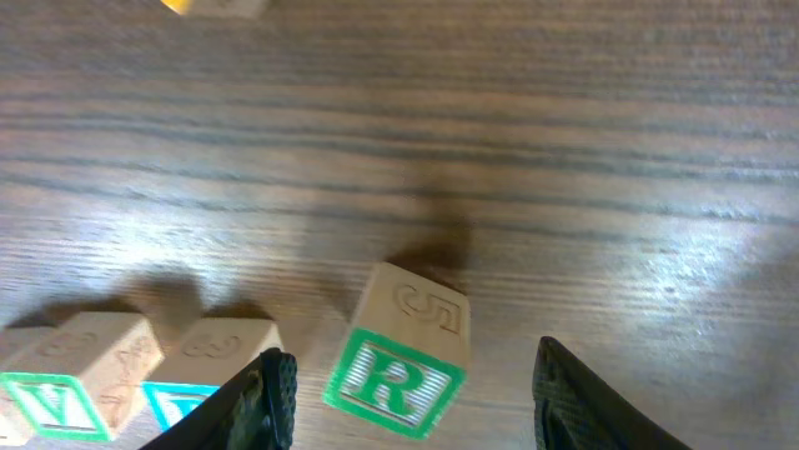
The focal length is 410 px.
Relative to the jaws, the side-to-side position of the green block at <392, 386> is 1 mm to the left.
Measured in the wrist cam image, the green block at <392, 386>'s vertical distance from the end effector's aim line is 11 mm down.
